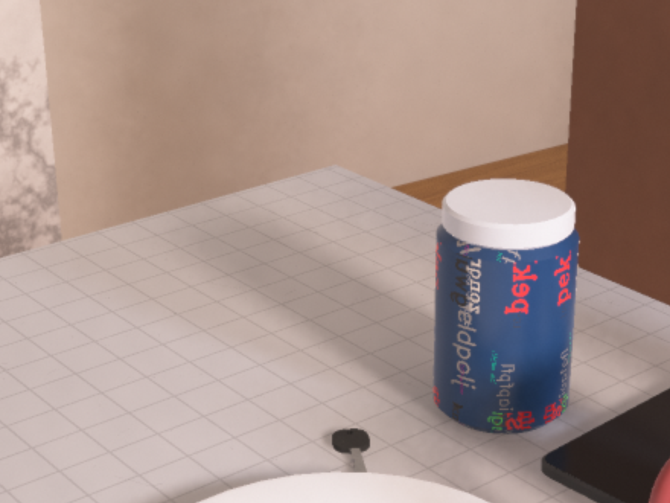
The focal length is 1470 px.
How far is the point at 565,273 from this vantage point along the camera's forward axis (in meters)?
0.80

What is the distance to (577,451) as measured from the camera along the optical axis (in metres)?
0.80

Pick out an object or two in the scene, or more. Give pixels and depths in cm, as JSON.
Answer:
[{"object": "jar", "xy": [504, 305], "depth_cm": 79.6}, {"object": "key", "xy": [352, 445], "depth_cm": 81.7}]

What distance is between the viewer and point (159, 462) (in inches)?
31.90

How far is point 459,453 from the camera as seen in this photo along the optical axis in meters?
0.81

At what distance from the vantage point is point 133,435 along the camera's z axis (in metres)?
0.84

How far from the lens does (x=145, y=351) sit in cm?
93.4

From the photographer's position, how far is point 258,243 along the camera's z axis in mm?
1095
